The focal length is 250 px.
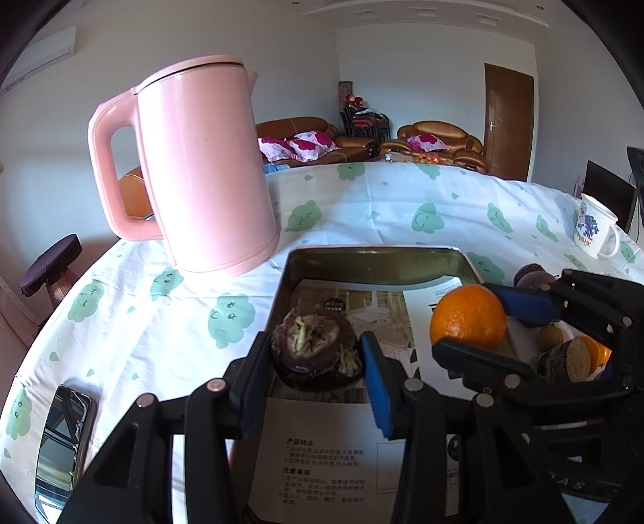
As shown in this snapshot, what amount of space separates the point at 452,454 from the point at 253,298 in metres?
0.20

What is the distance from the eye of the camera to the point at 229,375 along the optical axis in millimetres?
82

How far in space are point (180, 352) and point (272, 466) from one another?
0.12m

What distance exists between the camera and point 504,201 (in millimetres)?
321

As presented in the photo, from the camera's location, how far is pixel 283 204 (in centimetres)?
34.9

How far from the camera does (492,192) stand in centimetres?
32.7

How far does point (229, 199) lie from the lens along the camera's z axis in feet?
0.73

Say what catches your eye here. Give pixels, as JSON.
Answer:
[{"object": "glossy screen", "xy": [60, 443]}, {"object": "handle", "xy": [106, 175]}]

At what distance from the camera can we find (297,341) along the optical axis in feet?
0.33

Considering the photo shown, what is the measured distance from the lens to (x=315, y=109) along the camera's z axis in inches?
127.26

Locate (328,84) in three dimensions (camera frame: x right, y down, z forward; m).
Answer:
(0.222, -3.262, 3.263)

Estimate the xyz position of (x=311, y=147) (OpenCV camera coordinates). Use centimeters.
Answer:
(-3.8, -140.9, 245.0)

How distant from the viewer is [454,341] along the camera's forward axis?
101 mm

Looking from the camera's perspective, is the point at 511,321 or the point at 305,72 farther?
the point at 305,72

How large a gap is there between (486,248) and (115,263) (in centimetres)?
49.5

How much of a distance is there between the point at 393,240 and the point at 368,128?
3855mm

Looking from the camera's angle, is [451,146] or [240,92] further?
[451,146]

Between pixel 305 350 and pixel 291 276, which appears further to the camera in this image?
pixel 291 276
